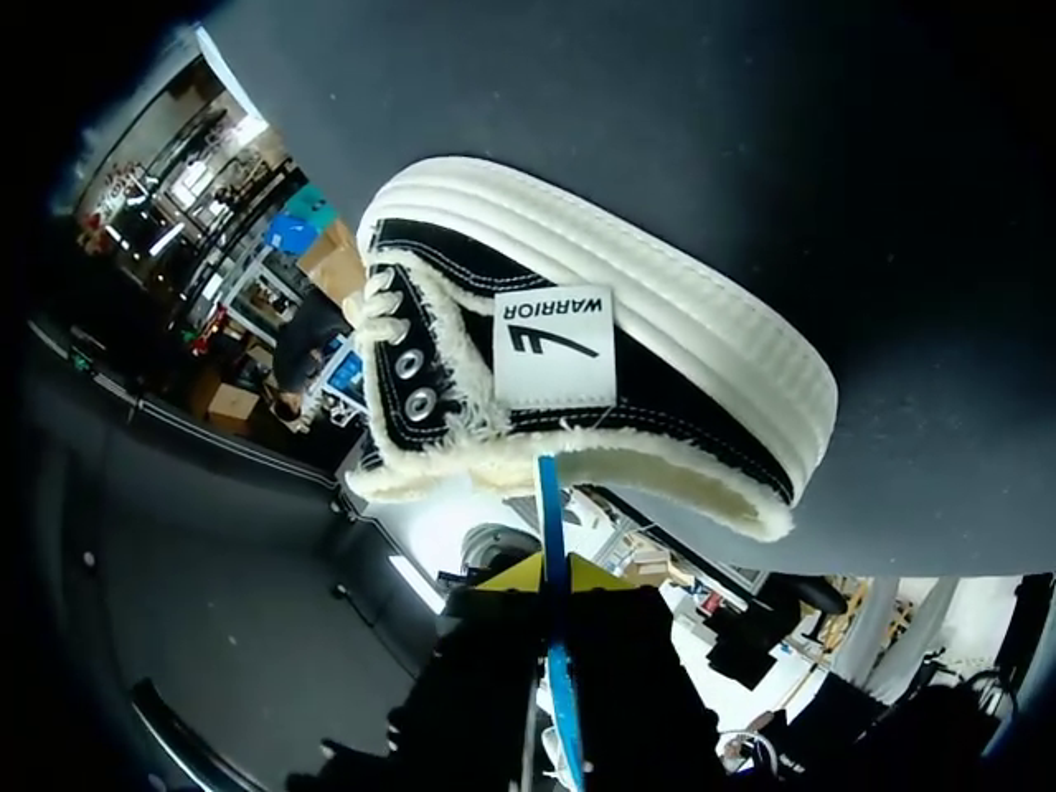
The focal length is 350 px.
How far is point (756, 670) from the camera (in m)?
1.673
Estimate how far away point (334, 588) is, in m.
2.958
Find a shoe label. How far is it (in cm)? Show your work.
Location: (555, 353)
Endpoints: (493, 349), (613, 345)
Apparent size = √((613 − 493)² + (349 − 345)²) = 120 px
True size ≈ 3.4 cm
Distance = focal length × true size ÷ apparent size = 350 × 3.4 ÷ 120 = 9.9 cm
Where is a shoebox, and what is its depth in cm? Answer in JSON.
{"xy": [332, 264], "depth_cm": 64.1}
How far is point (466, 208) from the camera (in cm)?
10.7
